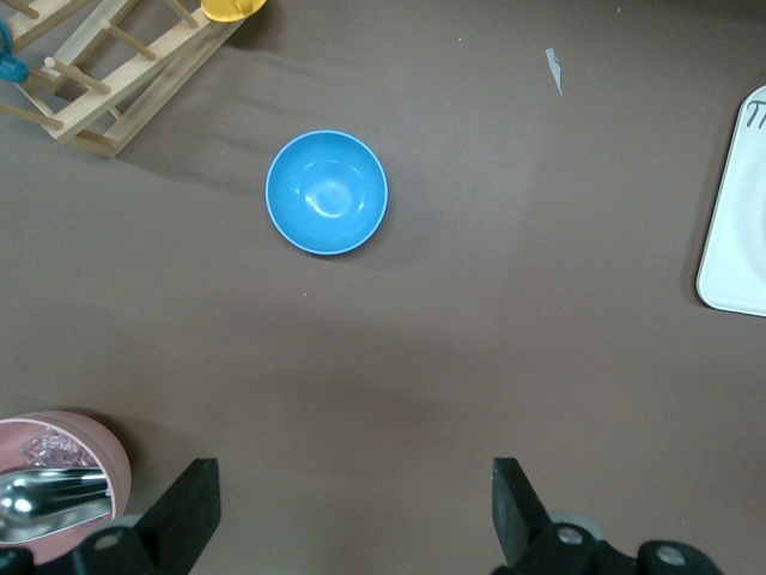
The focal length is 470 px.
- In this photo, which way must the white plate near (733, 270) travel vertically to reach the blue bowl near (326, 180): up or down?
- up
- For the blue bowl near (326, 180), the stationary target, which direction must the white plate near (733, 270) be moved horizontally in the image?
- left
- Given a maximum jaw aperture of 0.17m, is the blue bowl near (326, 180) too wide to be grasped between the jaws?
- no
